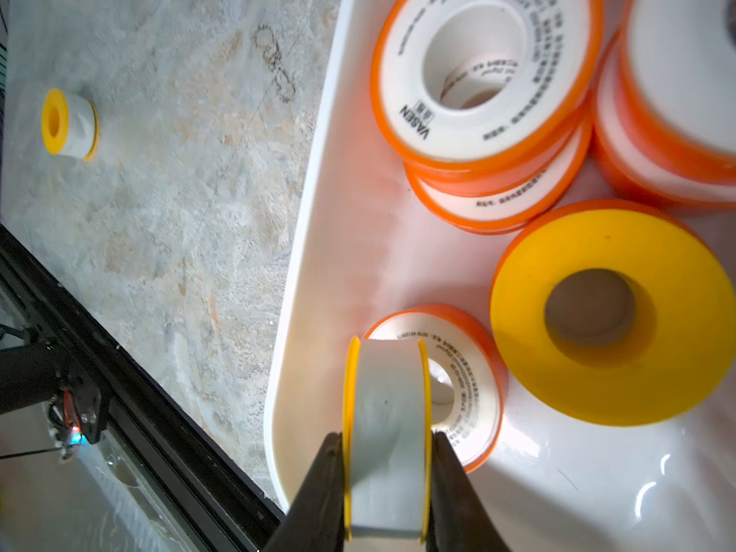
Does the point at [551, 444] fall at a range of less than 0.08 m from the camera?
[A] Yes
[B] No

B

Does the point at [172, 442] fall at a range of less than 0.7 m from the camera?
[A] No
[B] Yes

B

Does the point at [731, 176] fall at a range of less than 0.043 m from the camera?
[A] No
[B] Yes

A

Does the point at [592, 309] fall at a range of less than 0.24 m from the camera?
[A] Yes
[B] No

A

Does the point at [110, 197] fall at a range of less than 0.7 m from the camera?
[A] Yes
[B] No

A

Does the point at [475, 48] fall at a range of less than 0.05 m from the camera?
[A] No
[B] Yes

A

